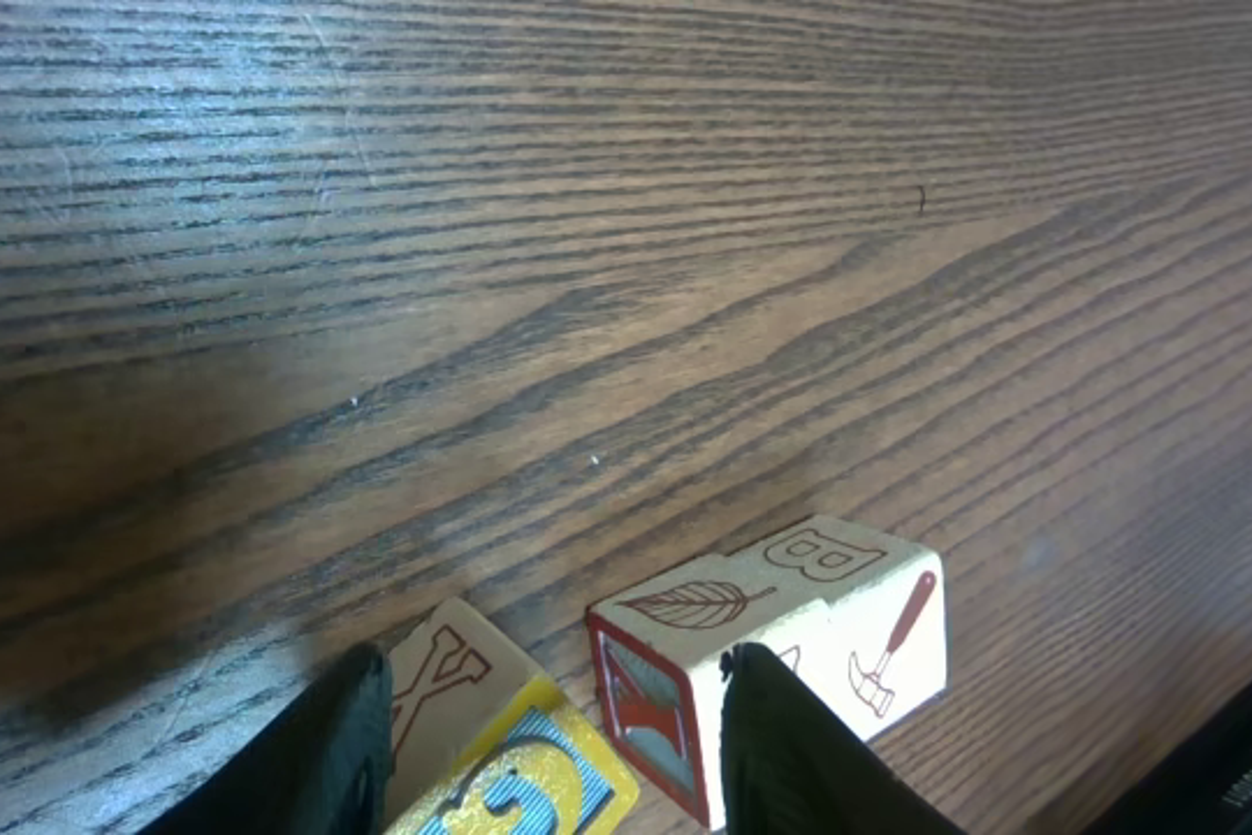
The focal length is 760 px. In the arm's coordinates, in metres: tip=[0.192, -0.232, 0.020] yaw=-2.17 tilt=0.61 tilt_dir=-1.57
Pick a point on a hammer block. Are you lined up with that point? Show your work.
Hammer block: pixel (826, 592)
Spot straight below the gripper: (503, 655)
Offset right in the picture ~ 0.060 m
Offset up in the picture ~ 0.000 m
Picture right, in the arm's axes = (cos(yaw), sin(yaw)) = (cos(-2.17), sin(-2.17)) = (-0.564, -0.826)
Picture up, in the arm's axes = (-sin(yaw), cos(yaw)) = (0.826, -0.564)
Move = offset right * picture right + offset up * picture up = 0.060 * (-0.564, -0.826) + 0.000 * (0.826, -0.564) = (-0.034, -0.050) m
Target = tip + move = (0.192, -0.232) + (-0.034, -0.050) = (0.158, -0.282) m
Distance to move = sqrt((-0.034)**2 + (-0.050)**2) = 0.060 m
Lined up (within 0.02 m)? 0.060 >= 0.02, so no
